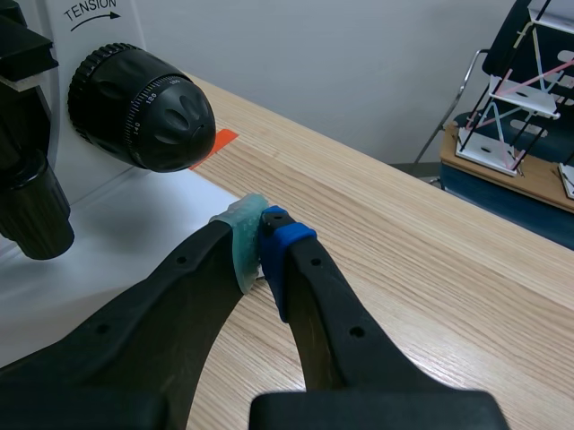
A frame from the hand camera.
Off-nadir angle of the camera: 43°
